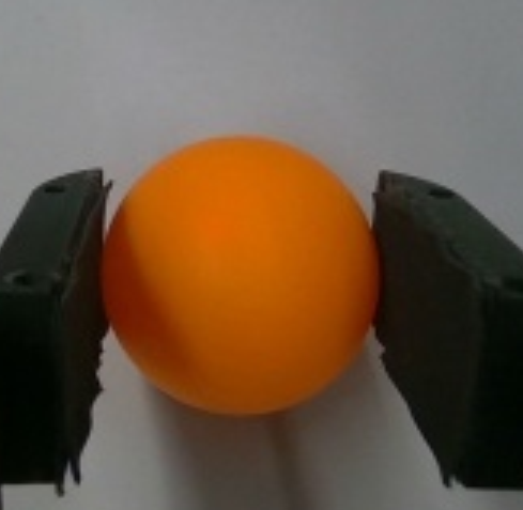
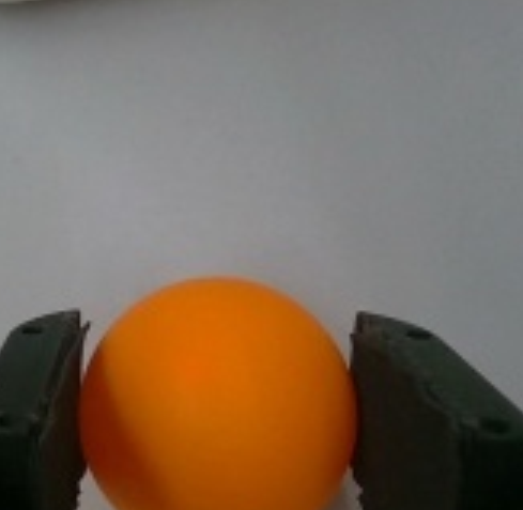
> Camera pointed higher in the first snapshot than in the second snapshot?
no
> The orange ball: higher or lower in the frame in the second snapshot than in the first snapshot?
lower
